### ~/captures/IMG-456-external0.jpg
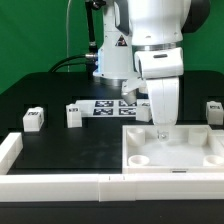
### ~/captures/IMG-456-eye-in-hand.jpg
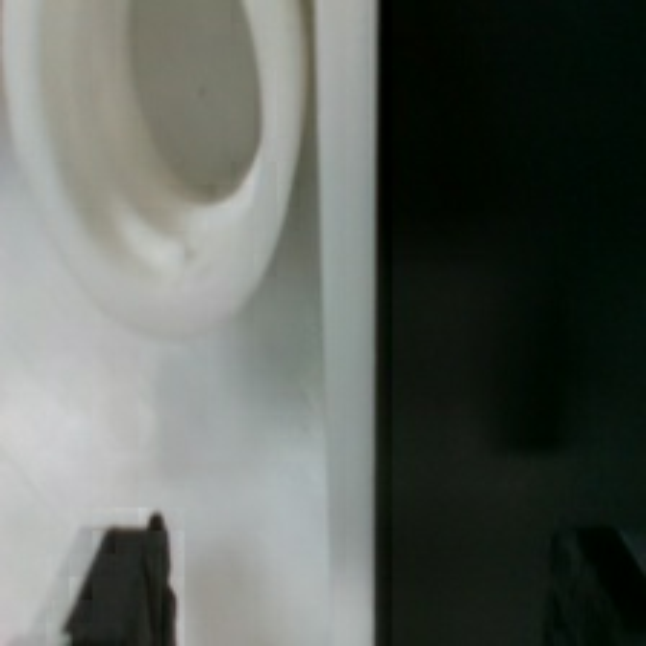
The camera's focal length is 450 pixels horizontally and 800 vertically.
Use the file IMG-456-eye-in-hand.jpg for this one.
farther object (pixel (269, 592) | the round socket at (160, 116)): pixel (269, 592)
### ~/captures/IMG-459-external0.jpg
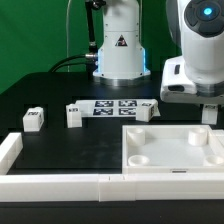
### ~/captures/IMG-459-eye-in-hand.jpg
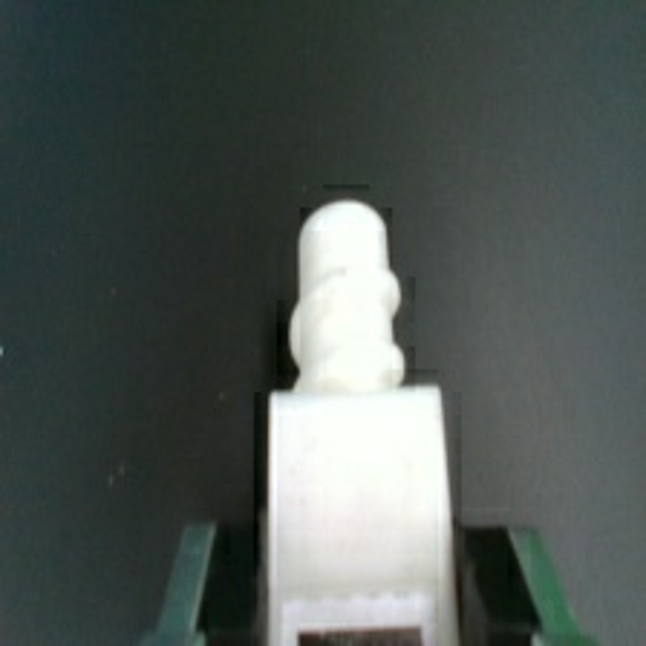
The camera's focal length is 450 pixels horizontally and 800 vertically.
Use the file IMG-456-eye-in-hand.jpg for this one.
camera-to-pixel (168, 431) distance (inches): 3.7
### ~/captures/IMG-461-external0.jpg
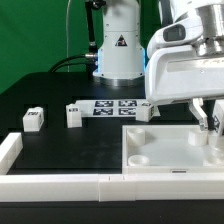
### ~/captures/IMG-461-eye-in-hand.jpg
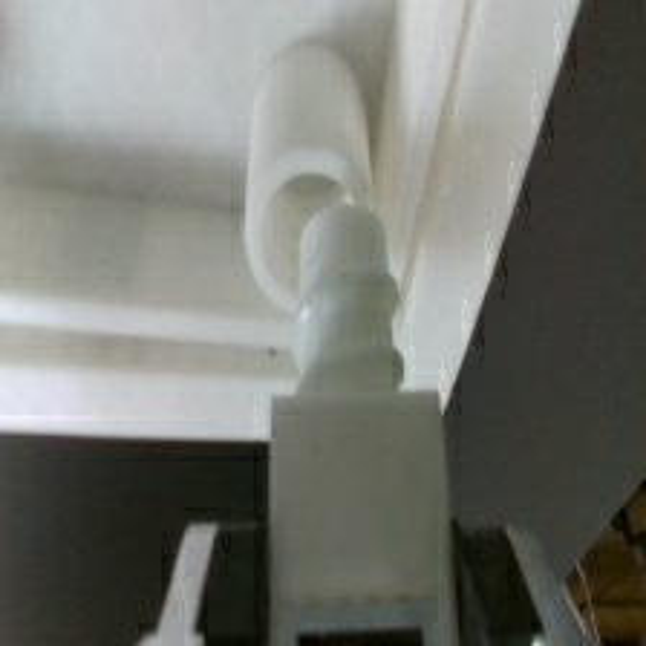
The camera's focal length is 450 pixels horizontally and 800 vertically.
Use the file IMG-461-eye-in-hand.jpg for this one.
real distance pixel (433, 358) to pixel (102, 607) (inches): 9.2
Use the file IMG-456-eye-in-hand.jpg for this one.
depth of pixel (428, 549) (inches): 4.0
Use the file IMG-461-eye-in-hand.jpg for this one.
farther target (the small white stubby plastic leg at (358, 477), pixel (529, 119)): pixel (529, 119)
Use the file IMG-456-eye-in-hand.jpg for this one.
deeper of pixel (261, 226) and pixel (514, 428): pixel (514, 428)
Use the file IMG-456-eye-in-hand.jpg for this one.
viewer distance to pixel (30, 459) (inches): 3.8
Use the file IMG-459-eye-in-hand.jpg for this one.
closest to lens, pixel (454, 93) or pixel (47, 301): pixel (47, 301)
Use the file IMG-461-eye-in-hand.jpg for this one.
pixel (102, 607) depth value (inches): 10.9
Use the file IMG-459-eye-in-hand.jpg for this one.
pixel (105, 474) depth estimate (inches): 4.2
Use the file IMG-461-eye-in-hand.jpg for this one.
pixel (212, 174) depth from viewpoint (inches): 5.5
